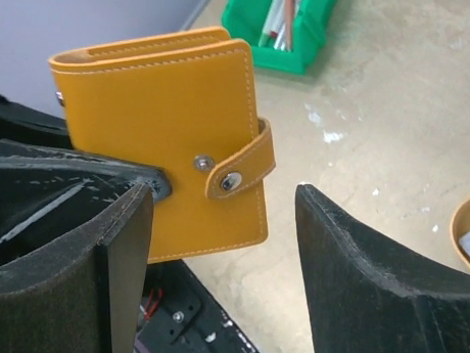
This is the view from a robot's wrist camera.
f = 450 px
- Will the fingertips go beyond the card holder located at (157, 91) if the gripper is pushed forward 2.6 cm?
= Nope
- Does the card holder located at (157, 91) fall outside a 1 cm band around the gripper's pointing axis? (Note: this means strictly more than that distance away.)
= Yep
